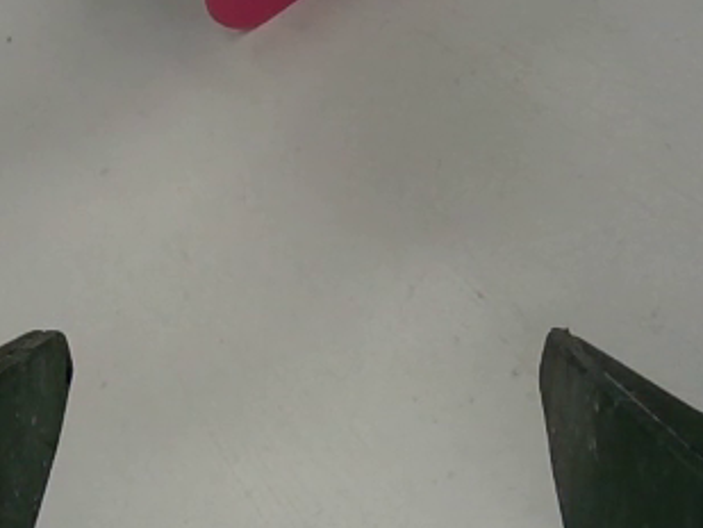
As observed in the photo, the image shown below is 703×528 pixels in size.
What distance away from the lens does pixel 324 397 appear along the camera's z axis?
39.8cm

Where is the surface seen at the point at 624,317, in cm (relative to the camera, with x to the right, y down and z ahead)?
(10.7, 2.1, 35.2)

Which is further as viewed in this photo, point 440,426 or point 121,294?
point 121,294

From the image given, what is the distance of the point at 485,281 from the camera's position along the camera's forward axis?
38.8 centimetres

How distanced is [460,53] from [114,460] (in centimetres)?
26.7

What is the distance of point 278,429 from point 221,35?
267 millimetres

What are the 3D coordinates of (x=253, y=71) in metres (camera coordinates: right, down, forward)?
(-0.057, -0.113, 0.521)

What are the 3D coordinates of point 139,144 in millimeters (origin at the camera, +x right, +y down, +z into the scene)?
(-128, -72, 538)

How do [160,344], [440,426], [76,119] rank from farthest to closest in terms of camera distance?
[76,119], [160,344], [440,426]

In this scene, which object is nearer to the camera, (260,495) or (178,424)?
(260,495)

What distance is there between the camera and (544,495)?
334 mm

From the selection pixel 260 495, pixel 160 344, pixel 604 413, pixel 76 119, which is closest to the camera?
pixel 604 413

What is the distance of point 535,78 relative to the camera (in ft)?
1.393

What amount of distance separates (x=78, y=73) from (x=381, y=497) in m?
0.384

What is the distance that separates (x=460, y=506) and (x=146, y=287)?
0.718 feet

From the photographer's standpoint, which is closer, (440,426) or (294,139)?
(440,426)

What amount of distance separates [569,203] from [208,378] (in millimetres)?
189

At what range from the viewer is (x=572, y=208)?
384 millimetres

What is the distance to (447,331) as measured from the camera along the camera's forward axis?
0.385 m

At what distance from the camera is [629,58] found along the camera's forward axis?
0.405 meters

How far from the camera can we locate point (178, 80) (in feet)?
1.808

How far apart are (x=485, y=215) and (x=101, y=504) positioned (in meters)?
0.229

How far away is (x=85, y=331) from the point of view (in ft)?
1.596
